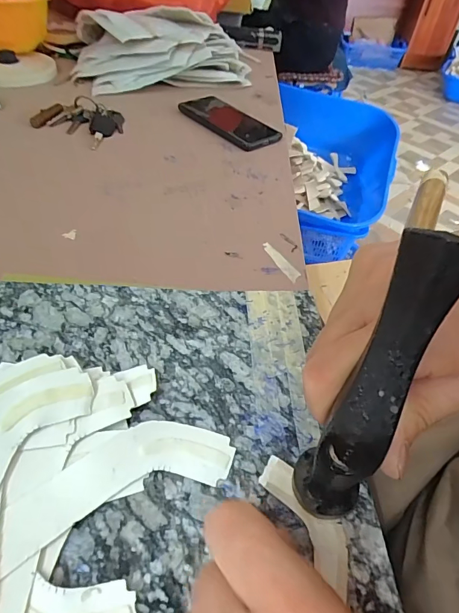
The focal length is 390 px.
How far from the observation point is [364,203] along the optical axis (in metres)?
1.250

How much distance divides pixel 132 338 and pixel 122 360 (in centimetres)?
1.8

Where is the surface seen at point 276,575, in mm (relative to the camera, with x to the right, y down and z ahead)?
(15, 84, 124)

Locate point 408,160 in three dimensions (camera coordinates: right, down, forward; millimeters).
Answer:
(931, -758, 2054)

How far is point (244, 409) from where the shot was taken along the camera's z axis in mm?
244

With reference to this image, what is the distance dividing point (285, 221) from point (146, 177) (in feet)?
0.586

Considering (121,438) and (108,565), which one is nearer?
(108,565)

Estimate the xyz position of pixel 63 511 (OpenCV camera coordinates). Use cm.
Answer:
(-7.9, 9.7, 18.7)

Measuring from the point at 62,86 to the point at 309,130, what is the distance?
83.3 cm

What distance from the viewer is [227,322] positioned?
29.1 centimetres

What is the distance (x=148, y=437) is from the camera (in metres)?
0.219

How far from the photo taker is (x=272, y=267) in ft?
1.282

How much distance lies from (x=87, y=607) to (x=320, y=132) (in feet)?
4.459

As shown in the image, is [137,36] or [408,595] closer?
[408,595]

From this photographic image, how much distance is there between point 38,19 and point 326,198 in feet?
2.802

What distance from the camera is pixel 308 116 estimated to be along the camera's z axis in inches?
49.50

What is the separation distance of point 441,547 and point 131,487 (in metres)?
0.211

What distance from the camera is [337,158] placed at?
1.339 metres

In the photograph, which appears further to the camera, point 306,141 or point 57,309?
point 306,141

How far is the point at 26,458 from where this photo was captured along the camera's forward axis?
0.636 ft

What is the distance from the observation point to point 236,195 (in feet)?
1.548

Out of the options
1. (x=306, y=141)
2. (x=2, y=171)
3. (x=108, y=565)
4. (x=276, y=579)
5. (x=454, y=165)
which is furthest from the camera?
(x=454, y=165)

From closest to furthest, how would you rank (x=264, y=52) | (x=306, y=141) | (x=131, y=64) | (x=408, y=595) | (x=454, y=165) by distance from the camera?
(x=408, y=595) → (x=131, y=64) → (x=264, y=52) → (x=306, y=141) → (x=454, y=165)
